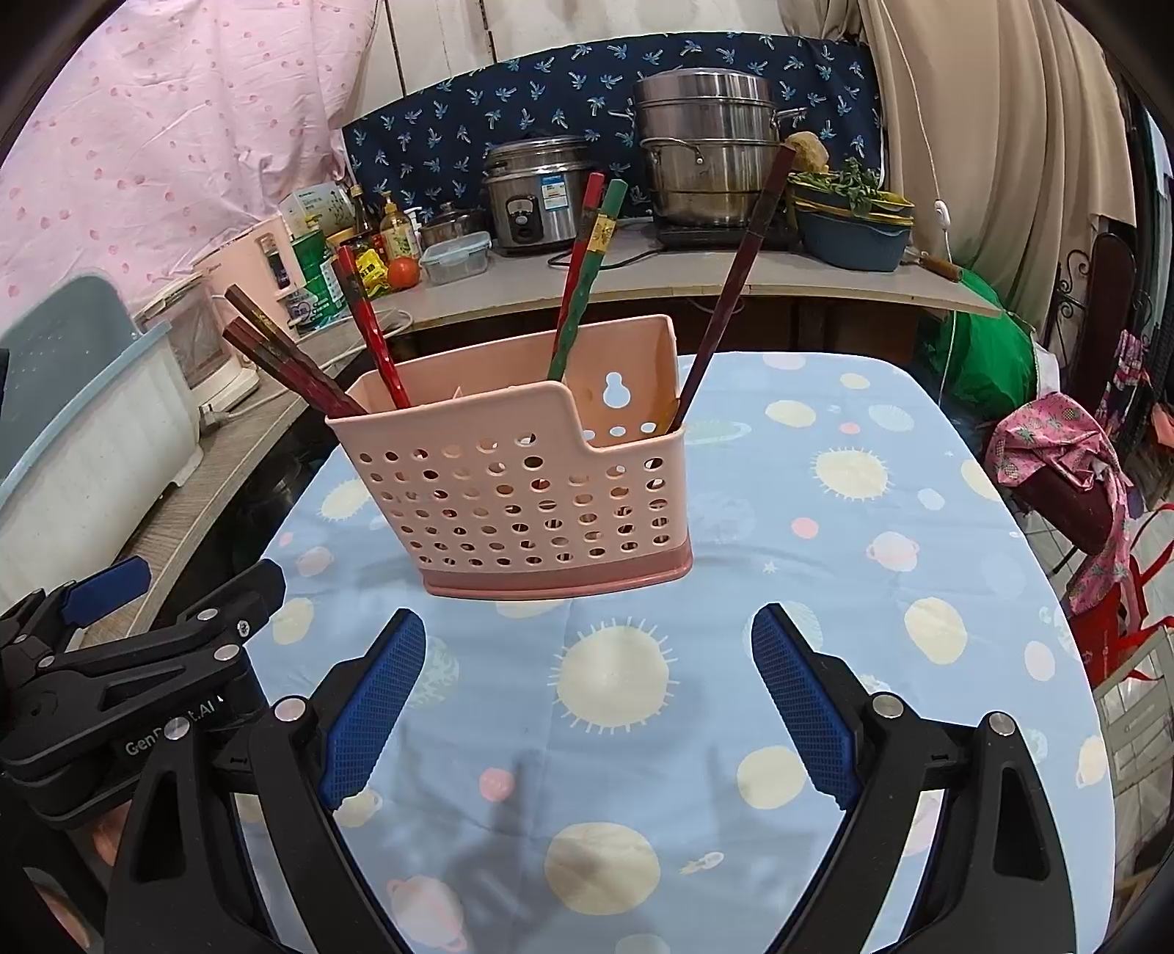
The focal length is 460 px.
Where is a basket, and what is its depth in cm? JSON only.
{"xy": [523, 485], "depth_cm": 22.7}
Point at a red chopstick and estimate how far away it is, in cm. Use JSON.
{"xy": [593, 194], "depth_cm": 19.5}
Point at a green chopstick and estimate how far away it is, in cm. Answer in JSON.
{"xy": [601, 236], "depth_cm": 19.4}
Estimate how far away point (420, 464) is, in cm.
22.2
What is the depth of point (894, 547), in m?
0.26
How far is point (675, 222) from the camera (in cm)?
76.5
